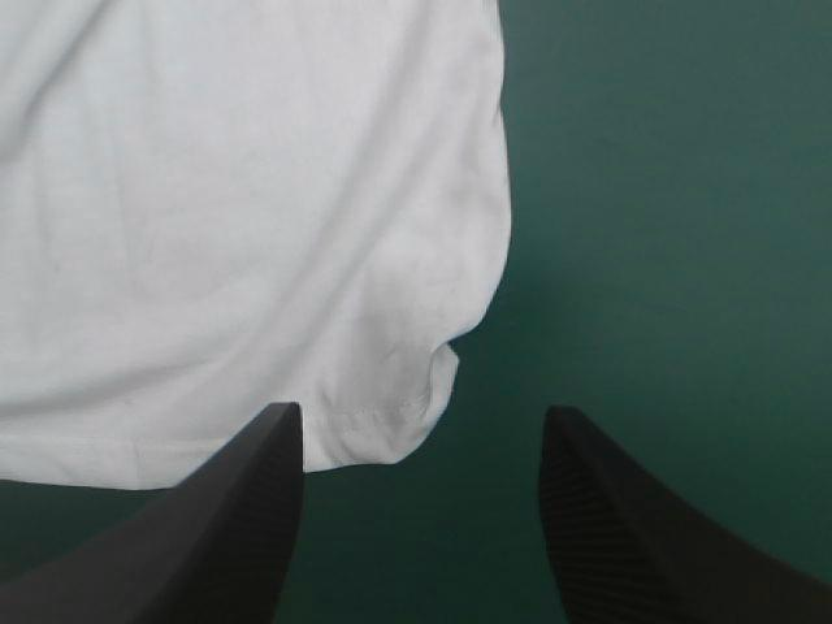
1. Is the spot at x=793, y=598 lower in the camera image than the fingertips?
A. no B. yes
B. yes
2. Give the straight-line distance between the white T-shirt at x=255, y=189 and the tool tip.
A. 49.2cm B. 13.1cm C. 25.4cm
B. 13.1cm
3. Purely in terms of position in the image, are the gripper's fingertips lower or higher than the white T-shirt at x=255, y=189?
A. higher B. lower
B. lower
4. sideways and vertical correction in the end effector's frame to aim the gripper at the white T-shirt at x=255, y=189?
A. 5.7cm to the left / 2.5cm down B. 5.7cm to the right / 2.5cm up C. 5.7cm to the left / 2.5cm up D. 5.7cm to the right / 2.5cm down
C. 5.7cm to the left / 2.5cm up
